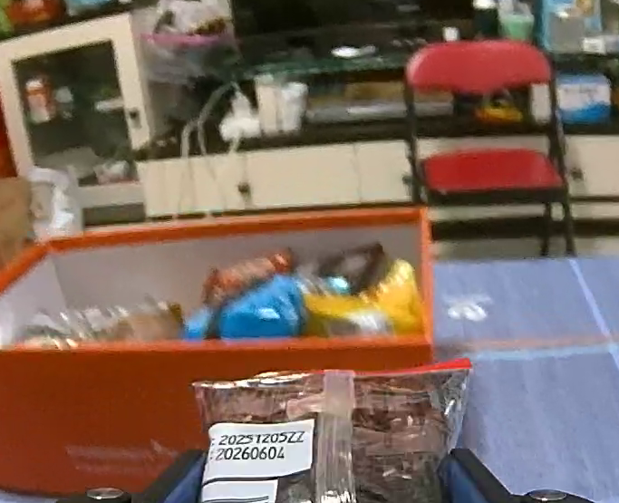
Which is closer to where the photo was taken from, pixel [18, 268] or pixel [449, 139]?
Answer:
Pixel [18, 268] is nearer the lens.
Give me the depth of pixel [370, 23]. Round it.
Answer:
Maybe 1.8 m.
I want to know how far pixel [524, 214] is from the camera. Round it.
Answer:
It's roughly 1.5 m from the lens.
Along the viewing direction, how far away is pixel [16, 41]? Round it.
Answer:
1.8 m.
Next, the distance between pixel [18, 268] and pixel [449, 139]. Round it.
Answer:
Straight line: 1.2 m.
camera to pixel [469, 147] distance pls
Round it.
Answer:
1.5 m, roughly.
Give an estimate of the distance between pixel [452, 22] and pixel [16, 41]. Round it.
Answer:
Around 1.2 m.
What depth would a depth sensor at the camera report for pixel [452, 22]? Round it.
Answer:
Approximately 1.7 m.
